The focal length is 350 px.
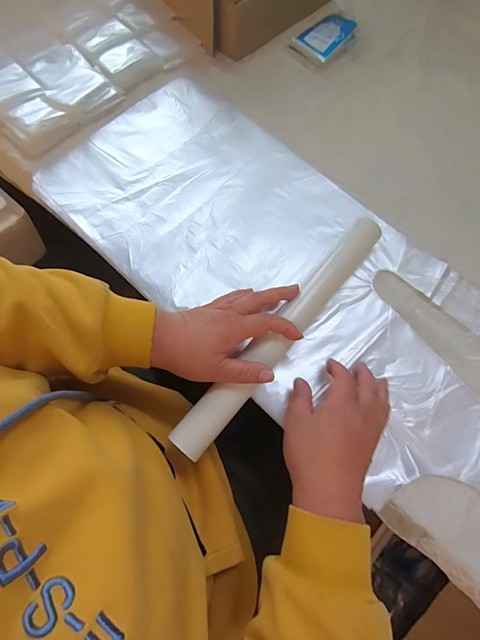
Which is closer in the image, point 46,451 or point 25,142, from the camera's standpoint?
point 46,451

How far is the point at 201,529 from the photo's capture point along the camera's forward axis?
1.157ft

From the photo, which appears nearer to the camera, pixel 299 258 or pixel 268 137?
pixel 299 258

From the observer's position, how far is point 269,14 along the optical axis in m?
0.546

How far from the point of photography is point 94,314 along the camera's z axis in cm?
31.5

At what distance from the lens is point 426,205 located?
0.501 metres

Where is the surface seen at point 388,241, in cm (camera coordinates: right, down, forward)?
(19.9, -10.5, 46.6)

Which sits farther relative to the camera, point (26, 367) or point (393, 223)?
point (393, 223)

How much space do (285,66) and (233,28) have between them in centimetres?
9.6

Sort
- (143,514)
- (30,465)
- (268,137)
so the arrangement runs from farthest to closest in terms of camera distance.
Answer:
(268,137) → (143,514) → (30,465)

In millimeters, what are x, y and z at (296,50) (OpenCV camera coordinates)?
(94, -441, 579)

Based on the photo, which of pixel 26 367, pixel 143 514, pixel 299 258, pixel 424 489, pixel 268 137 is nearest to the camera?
pixel 143 514

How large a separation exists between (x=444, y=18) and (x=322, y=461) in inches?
31.08

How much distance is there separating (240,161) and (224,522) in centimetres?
47.1

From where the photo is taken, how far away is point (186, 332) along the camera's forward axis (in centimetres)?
33.9

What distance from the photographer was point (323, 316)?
431 mm

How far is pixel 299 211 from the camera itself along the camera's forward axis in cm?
48.5

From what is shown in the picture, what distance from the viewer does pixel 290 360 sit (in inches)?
16.12

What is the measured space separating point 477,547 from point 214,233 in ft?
1.494

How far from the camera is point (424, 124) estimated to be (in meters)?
0.540

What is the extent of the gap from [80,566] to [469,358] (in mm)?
438

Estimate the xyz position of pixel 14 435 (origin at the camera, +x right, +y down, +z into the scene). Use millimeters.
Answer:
(-144, 74, 219)

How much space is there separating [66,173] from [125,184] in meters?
0.091
